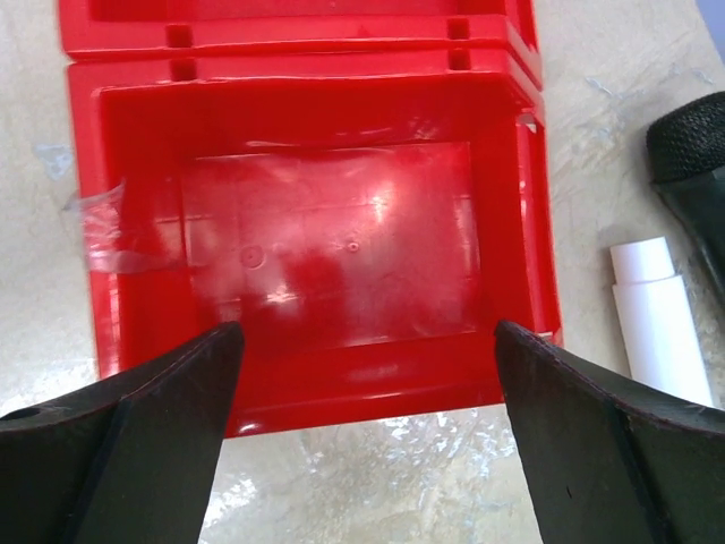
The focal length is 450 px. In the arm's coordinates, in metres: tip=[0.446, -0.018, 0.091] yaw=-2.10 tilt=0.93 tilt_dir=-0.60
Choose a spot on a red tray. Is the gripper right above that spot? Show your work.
Red tray: pixel (348, 204)
Going straight down, the gripper lands at: (353, 322)
Error right in the image ≈ -0.003 m
Error up in the image ≈ 0.059 m
Image right, in the arm's axes = (cos(yaw), sin(yaw)) = (cos(-2.10), sin(-2.10)) = (-0.505, -0.863)
Image up, in the arm's axes = (-sin(yaw), cos(yaw)) = (0.863, -0.505)
Move = error right × image right + error up × image up = -0.003 × (-0.505, -0.863) + 0.059 × (0.863, -0.505) = (0.052, -0.027) m
Goal = tip + move = (0.446, -0.018) + (0.052, -0.027) = (0.498, -0.045) m
Length of the move = √(0.052² + (-0.027)²) = 0.059 m
Lined up (within 0.02 m)? 0.059 ≥ 0.02, so no
